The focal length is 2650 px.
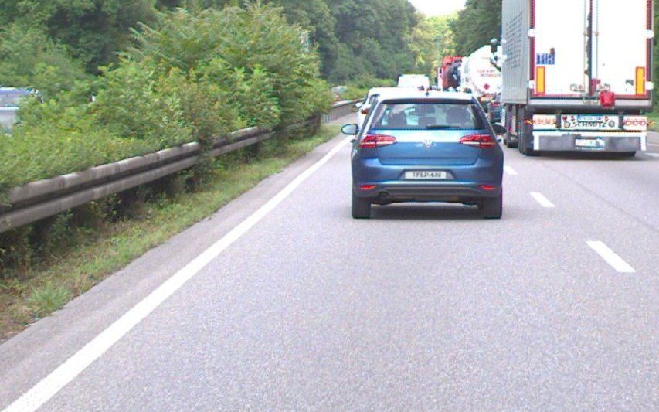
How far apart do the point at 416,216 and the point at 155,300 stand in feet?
38.5

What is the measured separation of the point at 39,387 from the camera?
13126 mm

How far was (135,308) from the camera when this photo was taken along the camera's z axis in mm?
17613

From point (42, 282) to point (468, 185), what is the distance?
10.6 meters

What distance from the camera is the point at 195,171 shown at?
109ft

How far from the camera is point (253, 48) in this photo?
51832 mm

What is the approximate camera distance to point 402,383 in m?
13.5

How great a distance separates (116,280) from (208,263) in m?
1.90

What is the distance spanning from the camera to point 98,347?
593 inches

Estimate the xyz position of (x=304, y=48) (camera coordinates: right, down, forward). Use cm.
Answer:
(-50, -312, 5292)

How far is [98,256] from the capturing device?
21.7 m

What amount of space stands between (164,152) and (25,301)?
10.5 metres

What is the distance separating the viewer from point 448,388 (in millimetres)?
13130

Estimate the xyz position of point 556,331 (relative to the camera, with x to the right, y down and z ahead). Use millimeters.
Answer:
(1392, 763, 16185)

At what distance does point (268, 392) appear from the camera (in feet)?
42.4

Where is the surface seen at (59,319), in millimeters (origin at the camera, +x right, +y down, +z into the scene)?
(-1723, 721, 17051)

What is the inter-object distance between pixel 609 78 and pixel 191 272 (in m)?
33.2

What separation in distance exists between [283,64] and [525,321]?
33.6 metres
